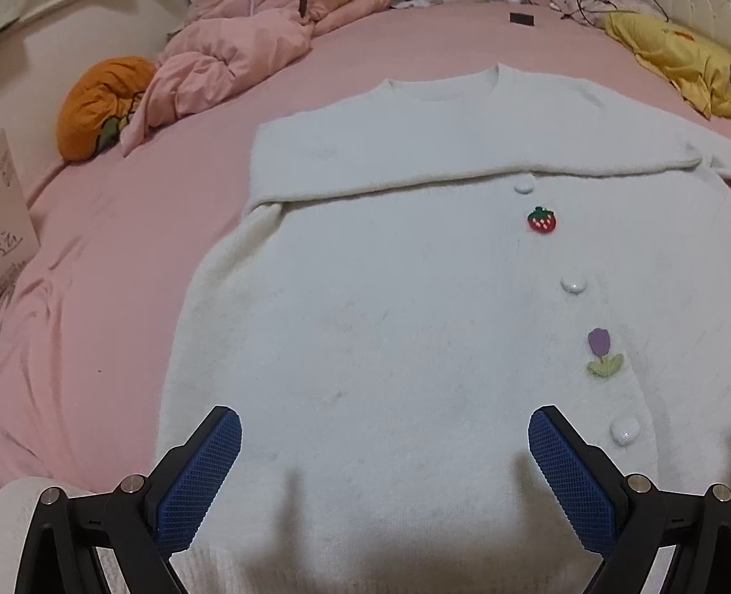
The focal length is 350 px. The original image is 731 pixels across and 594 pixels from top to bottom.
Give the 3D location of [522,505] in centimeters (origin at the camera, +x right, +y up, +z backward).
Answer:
(6.6, -8.9, -11.7)

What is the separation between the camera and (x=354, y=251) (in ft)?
0.745

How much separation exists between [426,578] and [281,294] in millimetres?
180

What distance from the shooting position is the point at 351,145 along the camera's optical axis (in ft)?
1.021

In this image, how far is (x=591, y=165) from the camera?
9.31 inches

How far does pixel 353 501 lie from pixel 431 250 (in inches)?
5.94

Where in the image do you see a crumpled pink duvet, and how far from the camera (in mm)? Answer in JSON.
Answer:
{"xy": [238, 64], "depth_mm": 536}

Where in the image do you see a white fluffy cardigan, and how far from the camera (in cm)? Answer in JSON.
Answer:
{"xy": [412, 277], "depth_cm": 20.4}

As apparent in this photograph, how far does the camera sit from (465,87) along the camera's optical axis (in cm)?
37.2

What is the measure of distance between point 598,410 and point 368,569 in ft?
0.417

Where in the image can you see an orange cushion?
(98,103)

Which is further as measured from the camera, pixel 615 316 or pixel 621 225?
pixel 621 225

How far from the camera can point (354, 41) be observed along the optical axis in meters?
0.672

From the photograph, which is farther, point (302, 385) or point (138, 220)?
point (138, 220)

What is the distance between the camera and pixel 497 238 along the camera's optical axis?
20.8 centimetres

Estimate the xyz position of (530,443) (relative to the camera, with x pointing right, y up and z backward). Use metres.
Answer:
(0.057, -0.051, -0.102)

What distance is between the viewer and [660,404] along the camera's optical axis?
119 mm

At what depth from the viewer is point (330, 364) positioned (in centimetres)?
18.0

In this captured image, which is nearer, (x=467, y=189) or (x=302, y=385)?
(x=302, y=385)
